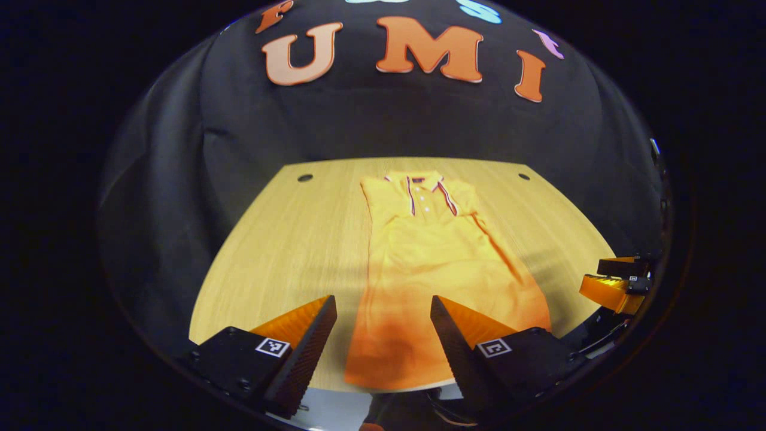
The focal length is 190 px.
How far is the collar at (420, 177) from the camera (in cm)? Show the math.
Real size ≈ 12.2 cm
Edges: (394, 171), (439, 182)
Apparent size = sqrt((439 - 394)^2 + (182 - 171)^2) = 46 px
Depth = focal length * real size / apparent size = 190 * 12.2 / 46 = 50.4 cm
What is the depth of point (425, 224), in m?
0.37
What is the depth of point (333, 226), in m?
0.38
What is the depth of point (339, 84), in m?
0.47
